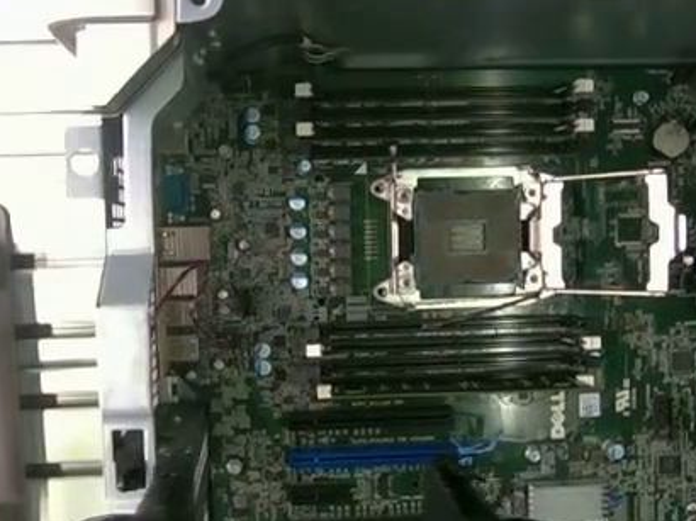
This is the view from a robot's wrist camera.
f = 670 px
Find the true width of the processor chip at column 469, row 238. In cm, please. 5.7 centimetres
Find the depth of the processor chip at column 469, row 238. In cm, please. 36.1 centimetres
